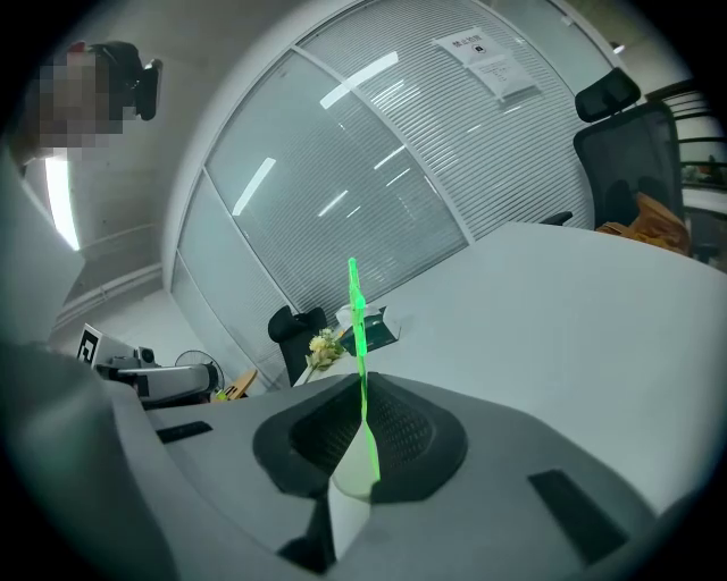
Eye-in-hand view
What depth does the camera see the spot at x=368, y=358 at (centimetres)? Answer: 44.4 cm
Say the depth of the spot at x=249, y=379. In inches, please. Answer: 44.1 in
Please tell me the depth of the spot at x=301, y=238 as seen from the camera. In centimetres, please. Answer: 90.6 cm
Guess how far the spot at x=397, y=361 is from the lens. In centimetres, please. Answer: 36.0 cm
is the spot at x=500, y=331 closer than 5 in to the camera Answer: no
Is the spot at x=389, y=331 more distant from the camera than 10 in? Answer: yes
